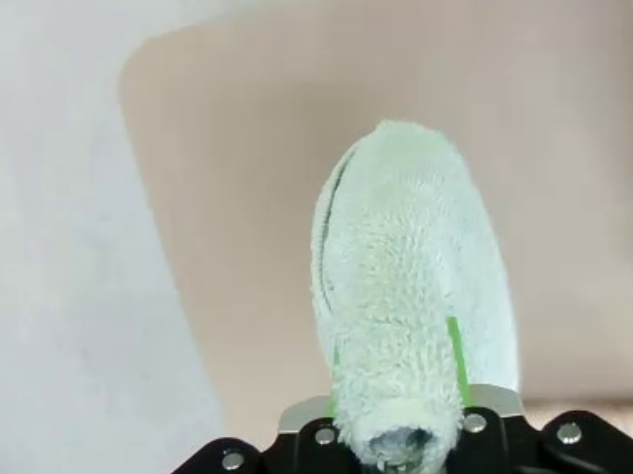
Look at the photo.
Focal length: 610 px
Say the depth of the towel at pixel [405, 286]. (in metres)

0.14 metres.

Distance of the surface at [152, 306] from the lens in metres?

1.56 metres.

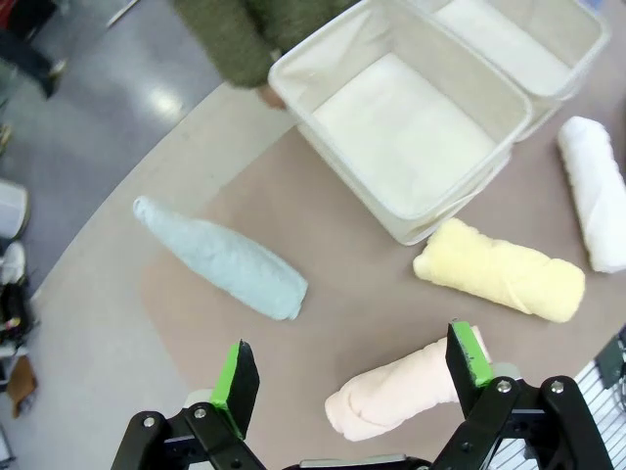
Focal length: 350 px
Say the depth of the surface at [234, 368]. (in metres)

0.12 metres.

Distance of the pink towel at pixel [396, 395] from the lens in metres?

0.39 metres.

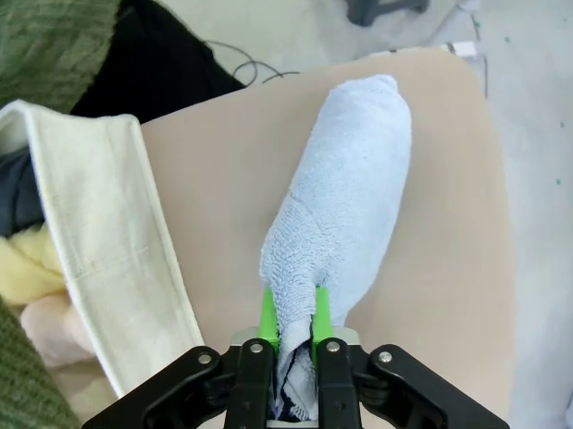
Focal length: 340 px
Say the depth of the surface at [516, 400]. (in metres)

1.22 metres.

Distance of the lavender-blue cone towel at pixel [348, 194] from the lens in metres?

0.16 metres.

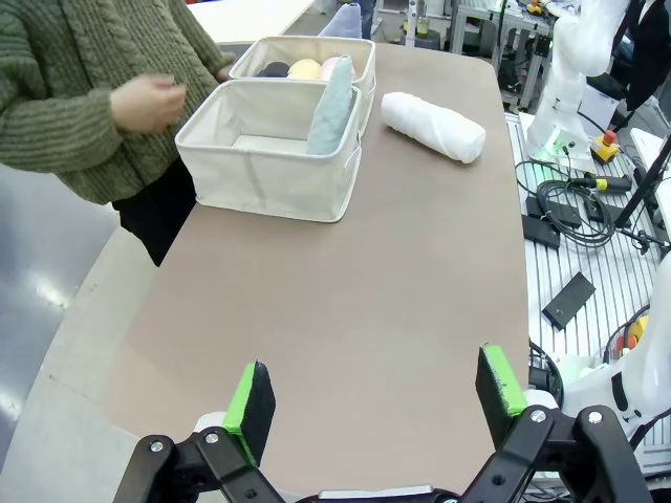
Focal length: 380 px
Say the depth of the white rolled towel at pixel [434, 126]. (in metres)

0.69 metres.

Distance of the surface at [513, 128] from the lens in metres?

1.05 metres.

